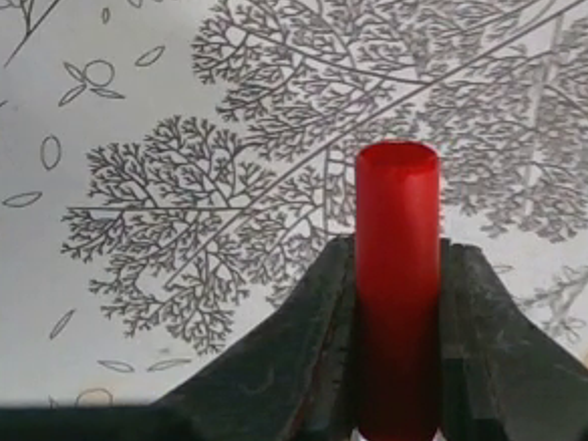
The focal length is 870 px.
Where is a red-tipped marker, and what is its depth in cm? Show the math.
Position in the image: (393, 164)
Edge pixels: (357, 298), (435, 298)
Span in pixels = 435 − 357 = 78 px
True span ≈ 1.0 cm
Distance from the camera = focal length × true span / span in pixels = 870 × 1.0 / 78 = 11.2 cm
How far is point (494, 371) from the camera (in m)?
0.09
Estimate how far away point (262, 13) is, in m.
0.18
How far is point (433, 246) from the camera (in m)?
0.11
